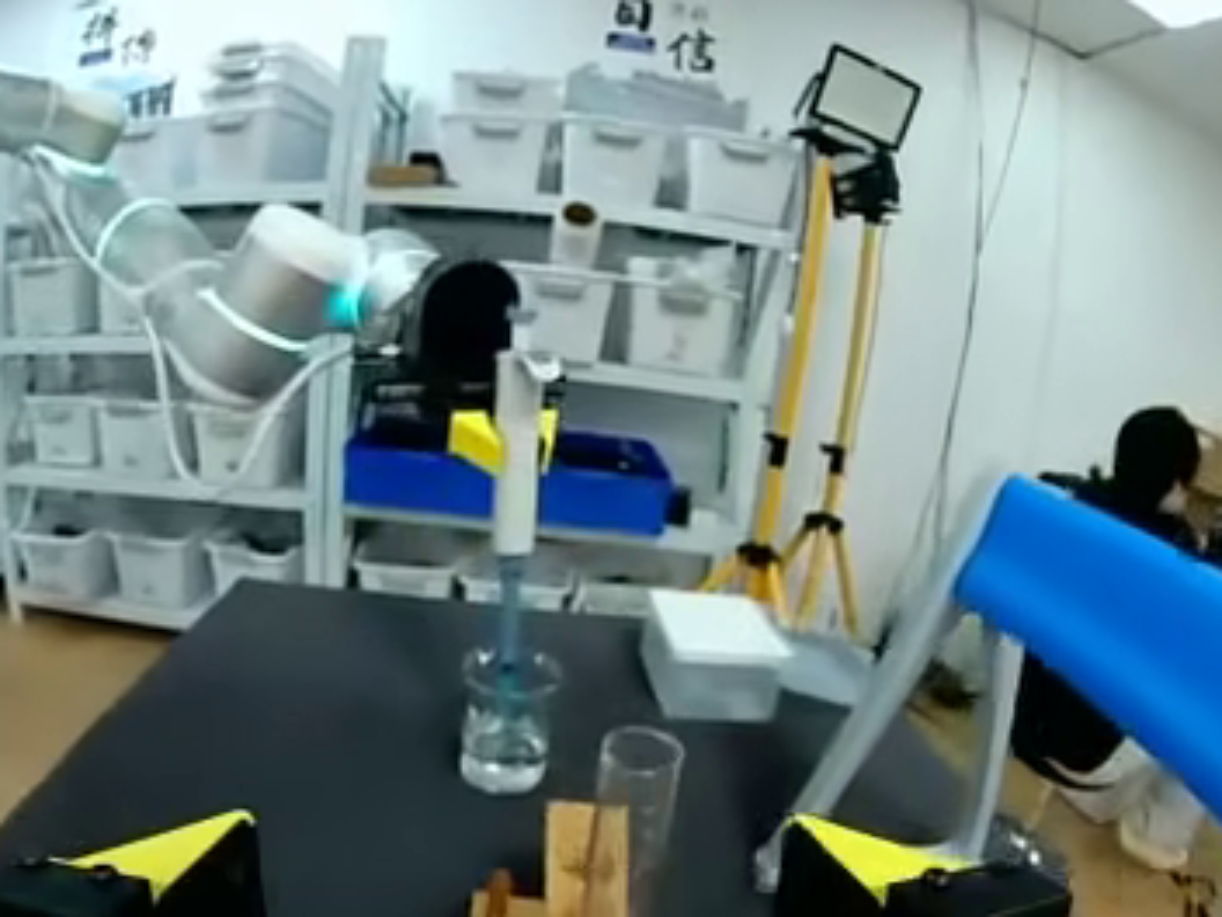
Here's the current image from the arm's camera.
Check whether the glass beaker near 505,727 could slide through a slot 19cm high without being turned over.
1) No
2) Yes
2
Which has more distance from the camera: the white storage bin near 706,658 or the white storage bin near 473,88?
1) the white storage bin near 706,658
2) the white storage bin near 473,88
2
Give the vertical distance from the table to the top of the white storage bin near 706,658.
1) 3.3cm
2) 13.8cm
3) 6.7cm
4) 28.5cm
3
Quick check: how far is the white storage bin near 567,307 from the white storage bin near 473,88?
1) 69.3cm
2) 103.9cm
1
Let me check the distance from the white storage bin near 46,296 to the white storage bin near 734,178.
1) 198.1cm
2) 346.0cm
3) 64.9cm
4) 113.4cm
1
